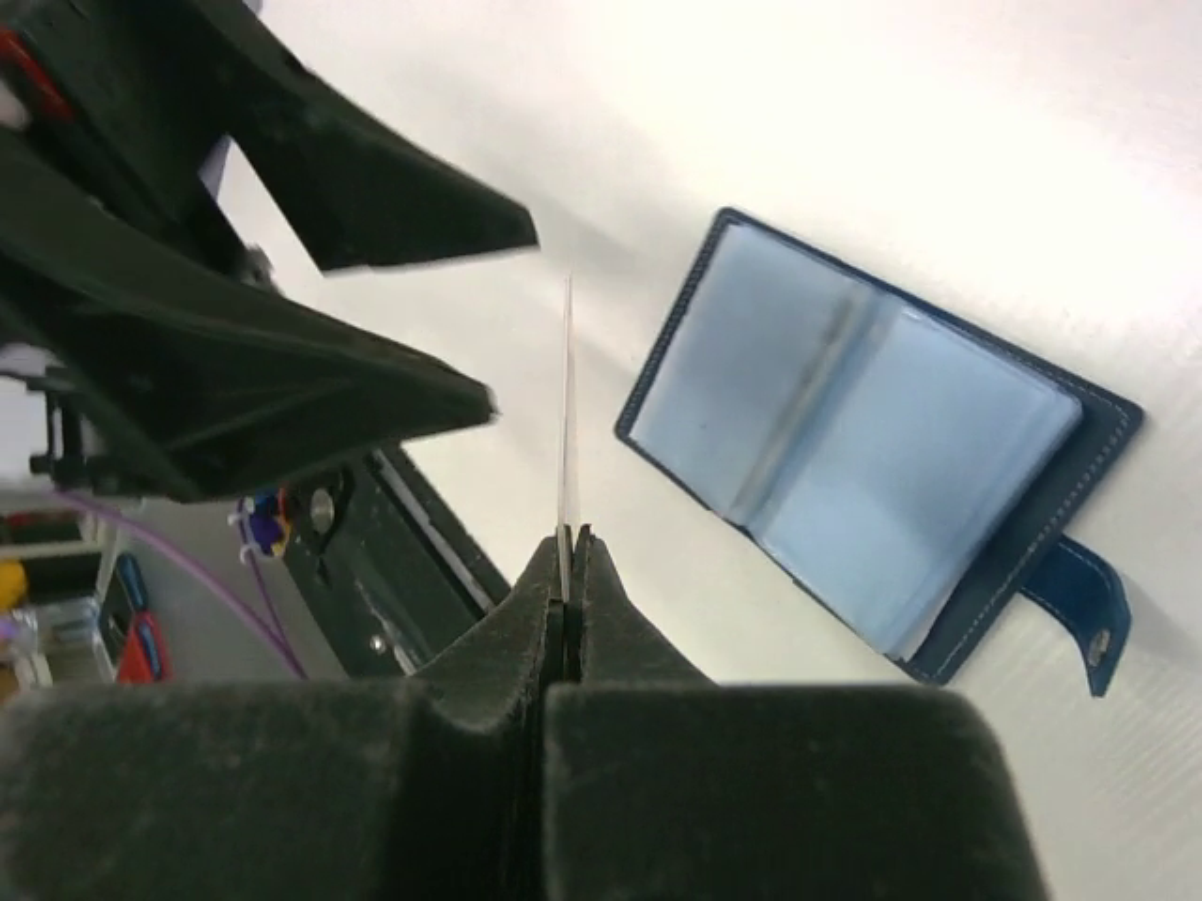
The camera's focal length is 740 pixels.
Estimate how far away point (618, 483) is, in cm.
32.3
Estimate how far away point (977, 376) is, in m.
0.215
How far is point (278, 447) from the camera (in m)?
0.194
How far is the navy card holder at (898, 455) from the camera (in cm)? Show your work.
True size ~ 17.8 cm
Edge pixels: (650, 356), (1121, 589)
Size in pixels = sqrt((1121 - 650)**2 + (589 - 356)**2) = 525 px
Distance = focal length * true size / size in pixels = 740 * 17.8 / 525 = 25.1 cm
